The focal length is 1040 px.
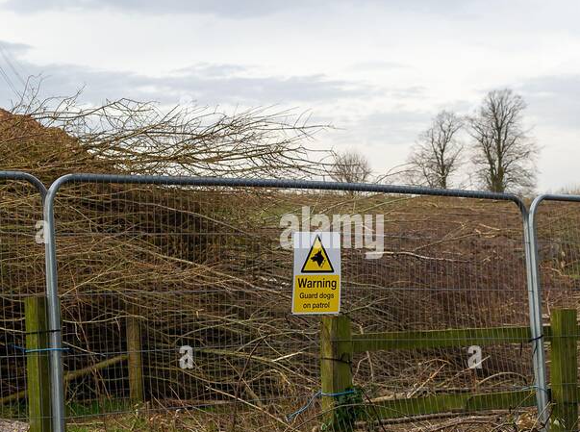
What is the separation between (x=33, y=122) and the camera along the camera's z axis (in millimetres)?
10380

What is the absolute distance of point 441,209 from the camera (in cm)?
772

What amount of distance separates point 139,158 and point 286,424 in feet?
16.8

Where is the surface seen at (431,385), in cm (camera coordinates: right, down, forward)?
(84, 100, 607)

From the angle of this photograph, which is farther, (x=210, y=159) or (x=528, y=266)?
(x=210, y=159)

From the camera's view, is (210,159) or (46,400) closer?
(46,400)

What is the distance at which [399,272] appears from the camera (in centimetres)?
628

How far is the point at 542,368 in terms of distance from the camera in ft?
20.1

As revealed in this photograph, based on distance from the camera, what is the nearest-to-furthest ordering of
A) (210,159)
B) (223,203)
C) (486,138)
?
(223,203) → (210,159) → (486,138)

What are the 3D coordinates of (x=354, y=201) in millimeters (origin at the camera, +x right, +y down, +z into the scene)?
(460, -101, 7382)

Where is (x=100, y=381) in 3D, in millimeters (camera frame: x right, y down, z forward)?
(-962, 842, 5264)

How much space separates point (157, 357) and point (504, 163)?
2238 cm

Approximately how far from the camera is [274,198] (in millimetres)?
7524

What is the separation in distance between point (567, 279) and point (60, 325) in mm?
3957

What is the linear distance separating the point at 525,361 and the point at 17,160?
5399mm

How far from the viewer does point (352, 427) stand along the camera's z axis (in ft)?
18.2

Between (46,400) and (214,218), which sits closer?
(46,400)

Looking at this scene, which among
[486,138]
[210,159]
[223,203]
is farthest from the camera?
[486,138]

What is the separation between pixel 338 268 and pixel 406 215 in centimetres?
191

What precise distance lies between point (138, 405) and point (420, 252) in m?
2.11

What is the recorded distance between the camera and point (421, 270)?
631cm

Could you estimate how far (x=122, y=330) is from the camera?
217 inches

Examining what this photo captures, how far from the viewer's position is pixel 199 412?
5459 millimetres
